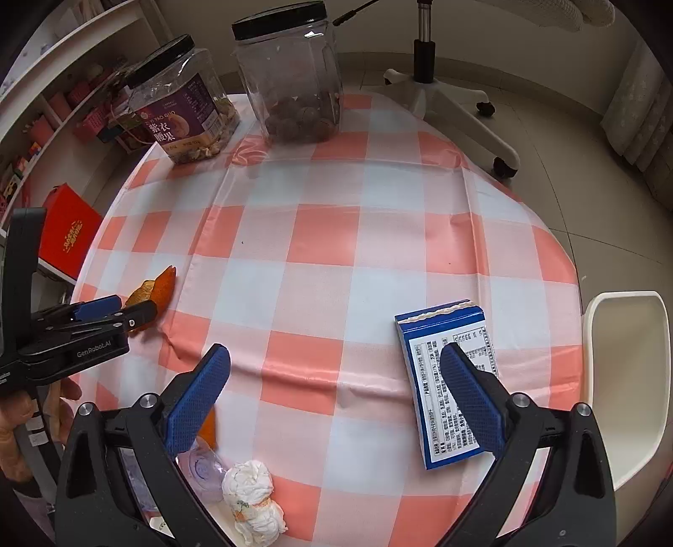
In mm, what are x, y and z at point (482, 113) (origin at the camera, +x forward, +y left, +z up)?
(639, -486, 539)

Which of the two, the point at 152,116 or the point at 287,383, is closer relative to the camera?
the point at 287,383

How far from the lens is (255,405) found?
6.57 inches

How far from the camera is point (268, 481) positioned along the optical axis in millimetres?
129

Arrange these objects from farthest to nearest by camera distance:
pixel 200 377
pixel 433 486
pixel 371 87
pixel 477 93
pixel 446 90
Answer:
pixel 371 87, pixel 477 93, pixel 446 90, pixel 433 486, pixel 200 377

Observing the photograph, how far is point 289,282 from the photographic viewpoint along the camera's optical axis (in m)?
0.202

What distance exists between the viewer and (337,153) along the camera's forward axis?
250 mm

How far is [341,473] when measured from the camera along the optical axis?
0.140 m

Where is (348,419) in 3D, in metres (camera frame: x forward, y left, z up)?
(0.156, -0.008, -0.097)

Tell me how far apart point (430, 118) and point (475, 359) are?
743mm

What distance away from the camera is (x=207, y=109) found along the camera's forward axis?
0.235m

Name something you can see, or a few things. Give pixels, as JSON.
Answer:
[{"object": "red box", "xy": [72, 232]}, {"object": "blue-and-white box", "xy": [438, 379]}]

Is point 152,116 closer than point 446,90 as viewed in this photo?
Yes

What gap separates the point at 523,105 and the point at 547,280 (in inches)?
40.67

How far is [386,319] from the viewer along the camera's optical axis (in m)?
0.180

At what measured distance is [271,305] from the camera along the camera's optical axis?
196 mm

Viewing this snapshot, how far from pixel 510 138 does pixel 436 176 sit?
66.4 centimetres

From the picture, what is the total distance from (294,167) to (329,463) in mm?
265
